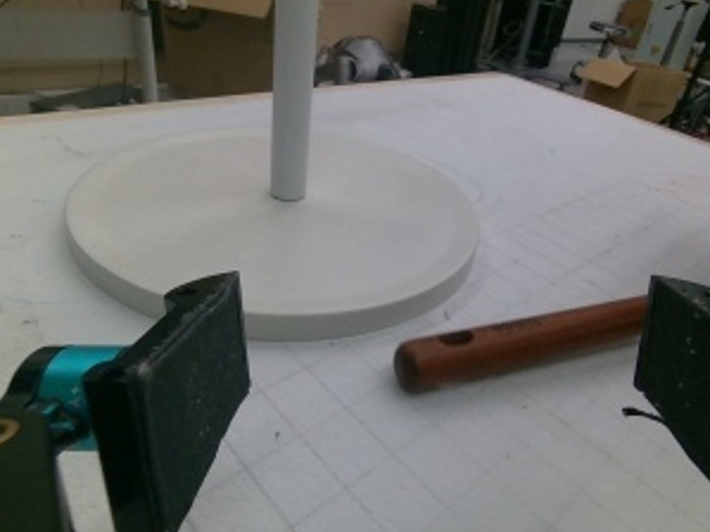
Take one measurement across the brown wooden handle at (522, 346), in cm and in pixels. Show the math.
Physical span ≈ 1.6 cm
Edges: (517, 322), (526, 364)
Span in the image = √((526 - 517)² + (364 - 322)²) = 43 px
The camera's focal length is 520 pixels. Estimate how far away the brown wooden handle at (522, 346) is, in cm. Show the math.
Distance = focal length · physical span / span in the image = 520 · 1.6 / 43 = 19.3 cm
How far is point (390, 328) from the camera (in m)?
0.22
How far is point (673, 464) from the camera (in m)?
0.18
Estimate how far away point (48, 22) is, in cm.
158.2
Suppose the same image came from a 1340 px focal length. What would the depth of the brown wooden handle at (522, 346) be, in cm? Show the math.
Distance = focal length · physical span / span in the image = 1340 · 1.6 / 43 = 49.9 cm
